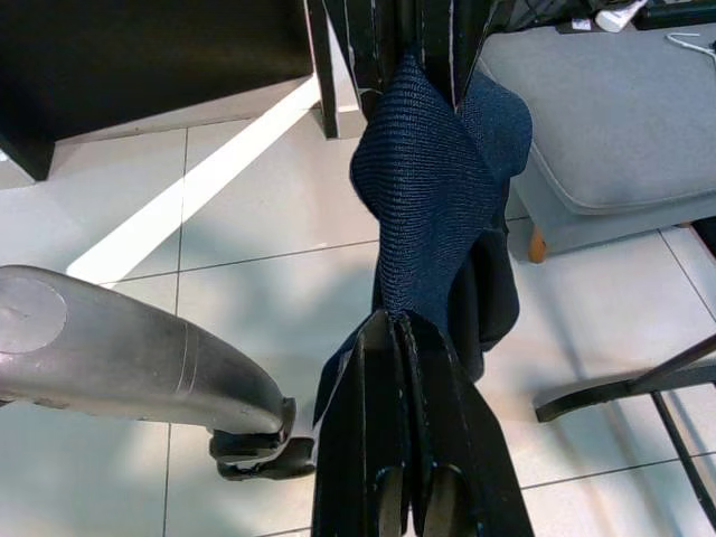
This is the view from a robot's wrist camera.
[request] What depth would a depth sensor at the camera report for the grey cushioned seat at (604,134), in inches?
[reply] 28.0
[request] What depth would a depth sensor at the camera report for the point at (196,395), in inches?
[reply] 16.1
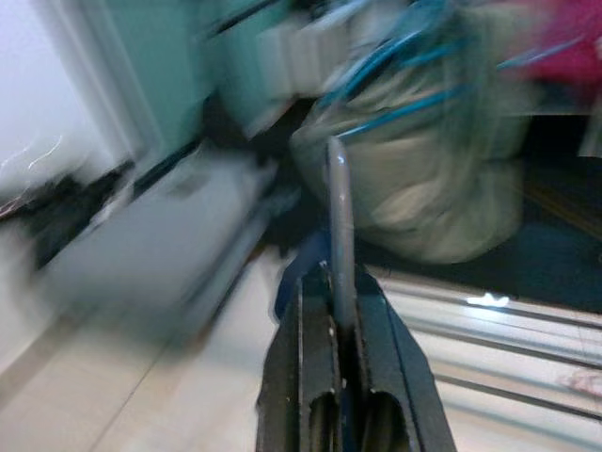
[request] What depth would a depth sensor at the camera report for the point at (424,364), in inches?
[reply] 2.9
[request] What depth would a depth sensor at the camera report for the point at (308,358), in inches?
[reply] 2.7
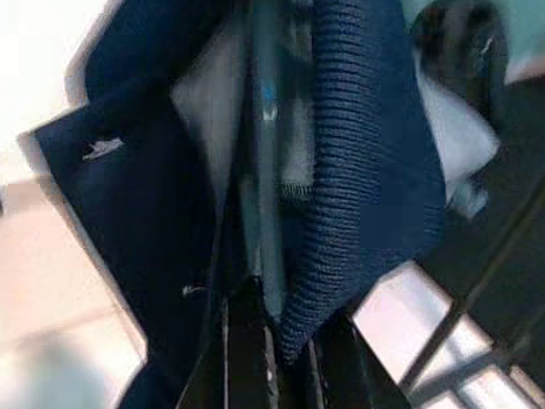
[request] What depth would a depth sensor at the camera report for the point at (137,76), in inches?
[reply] 6.0
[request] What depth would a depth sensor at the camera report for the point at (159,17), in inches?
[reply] 5.4
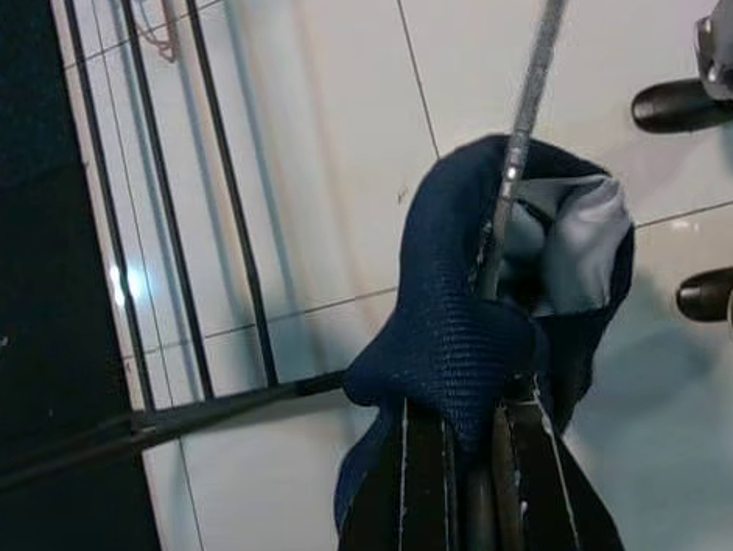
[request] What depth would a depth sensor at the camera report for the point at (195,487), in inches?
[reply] 41.4
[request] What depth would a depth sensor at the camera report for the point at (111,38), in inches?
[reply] 42.9
